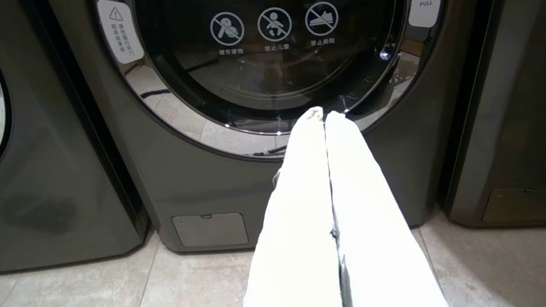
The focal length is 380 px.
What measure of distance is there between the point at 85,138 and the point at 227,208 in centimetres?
31.2

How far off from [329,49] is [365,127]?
0.167m

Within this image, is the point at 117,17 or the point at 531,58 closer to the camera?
the point at 117,17

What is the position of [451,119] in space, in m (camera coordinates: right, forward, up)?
(0.352, 0.735, 0.067)

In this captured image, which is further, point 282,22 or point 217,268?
point 217,268

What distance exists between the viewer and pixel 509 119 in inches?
27.14

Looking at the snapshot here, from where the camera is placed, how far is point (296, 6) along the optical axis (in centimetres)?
57.2

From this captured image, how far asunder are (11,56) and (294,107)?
467 mm

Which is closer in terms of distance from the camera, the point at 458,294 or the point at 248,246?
the point at 458,294

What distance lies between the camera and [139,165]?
75.2 cm

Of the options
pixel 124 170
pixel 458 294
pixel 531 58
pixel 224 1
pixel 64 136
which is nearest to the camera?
pixel 224 1

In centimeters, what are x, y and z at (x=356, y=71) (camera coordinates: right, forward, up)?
(14.3, 64.0, 14.1)

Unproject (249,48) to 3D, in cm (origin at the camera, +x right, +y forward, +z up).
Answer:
(-3.7, 60.9, 16.8)

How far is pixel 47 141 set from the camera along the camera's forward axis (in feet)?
2.383

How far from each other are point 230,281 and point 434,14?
2.247 ft

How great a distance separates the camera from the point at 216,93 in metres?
0.659

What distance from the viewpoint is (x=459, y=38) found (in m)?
0.617

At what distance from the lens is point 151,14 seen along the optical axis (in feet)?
1.872

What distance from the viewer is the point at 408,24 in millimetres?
585

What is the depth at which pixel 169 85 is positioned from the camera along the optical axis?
24.97 inches

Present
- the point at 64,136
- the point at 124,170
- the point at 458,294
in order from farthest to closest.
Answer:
the point at 124,170
the point at 458,294
the point at 64,136

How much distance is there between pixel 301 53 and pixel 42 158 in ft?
1.753

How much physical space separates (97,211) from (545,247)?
100.5cm
